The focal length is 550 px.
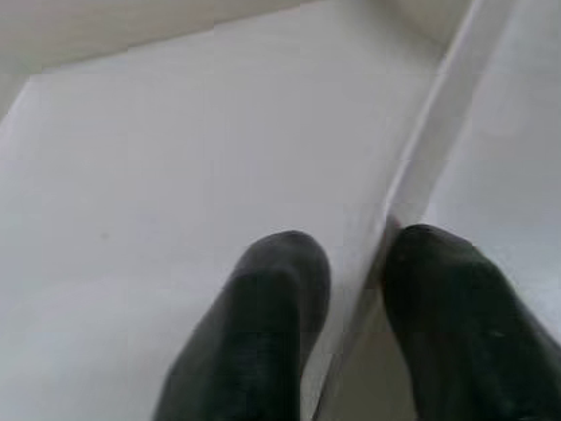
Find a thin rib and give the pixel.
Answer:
(433, 158)

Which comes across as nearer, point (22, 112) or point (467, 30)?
point (467, 30)

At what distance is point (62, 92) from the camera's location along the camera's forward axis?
19.8cm

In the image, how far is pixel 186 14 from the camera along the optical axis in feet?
0.576

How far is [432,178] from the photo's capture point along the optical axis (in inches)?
4.51

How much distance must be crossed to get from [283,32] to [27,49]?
0.335 ft

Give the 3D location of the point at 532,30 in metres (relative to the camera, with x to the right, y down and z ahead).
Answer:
(0.058, -0.042, 0.125)

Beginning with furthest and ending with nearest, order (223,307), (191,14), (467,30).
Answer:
(191,14)
(467,30)
(223,307)

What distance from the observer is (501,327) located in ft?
0.207

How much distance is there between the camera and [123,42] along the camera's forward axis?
0.616 ft

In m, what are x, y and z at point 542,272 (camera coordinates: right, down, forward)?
(0.049, 0.012, 0.101)

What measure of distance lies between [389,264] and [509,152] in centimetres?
4.3

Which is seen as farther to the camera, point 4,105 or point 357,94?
point 4,105

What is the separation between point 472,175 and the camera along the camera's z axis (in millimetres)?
113

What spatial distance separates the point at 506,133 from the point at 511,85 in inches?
0.51

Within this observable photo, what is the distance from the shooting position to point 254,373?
0.062 metres

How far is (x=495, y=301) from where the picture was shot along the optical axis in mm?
67

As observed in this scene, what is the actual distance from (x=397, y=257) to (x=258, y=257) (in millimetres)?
23
